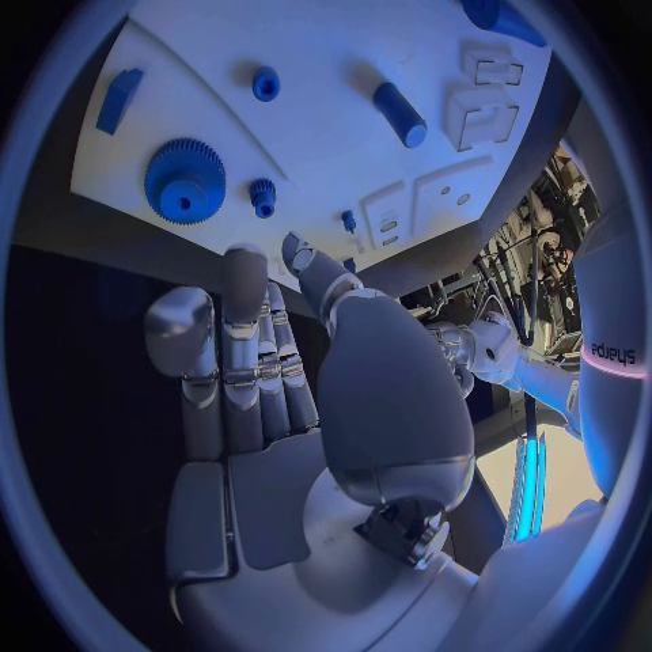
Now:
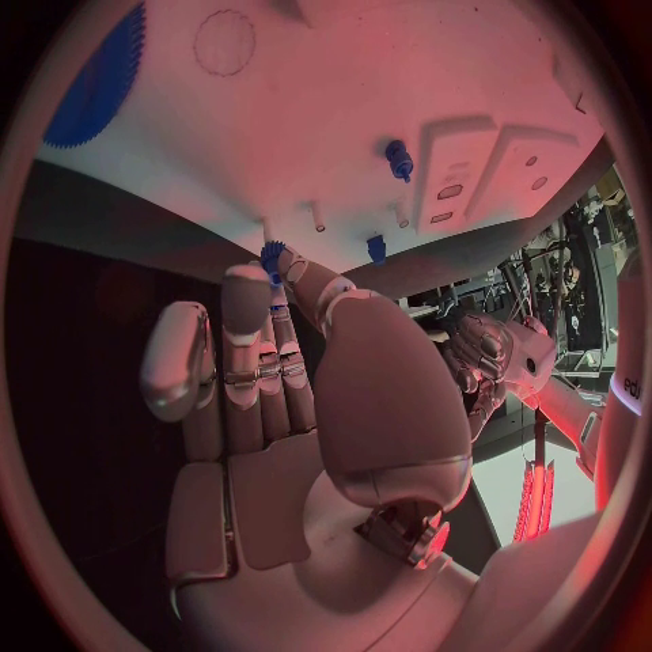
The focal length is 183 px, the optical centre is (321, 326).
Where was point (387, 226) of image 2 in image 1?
[353, 252]
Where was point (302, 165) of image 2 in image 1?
[297, 232]
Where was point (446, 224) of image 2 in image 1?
[396, 243]
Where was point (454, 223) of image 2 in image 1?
[402, 241]
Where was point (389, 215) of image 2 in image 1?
[352, 246]
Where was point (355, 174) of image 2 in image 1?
[326, 231]
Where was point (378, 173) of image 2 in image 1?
[339, 227]
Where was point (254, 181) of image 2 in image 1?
[273, 242]
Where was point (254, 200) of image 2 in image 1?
[272, 250]
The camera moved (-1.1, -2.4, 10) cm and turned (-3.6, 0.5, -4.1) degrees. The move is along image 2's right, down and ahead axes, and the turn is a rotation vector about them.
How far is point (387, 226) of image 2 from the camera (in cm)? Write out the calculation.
Match in image 1: (353, 252)
Lens distortion: too large to triangulate
Estimated depth: about 17.1 cm
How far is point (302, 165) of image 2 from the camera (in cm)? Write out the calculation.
Match in image 1: (297, 232)
Lens distortion: too large to triangulate
Estimated depth: about 9.1 cm
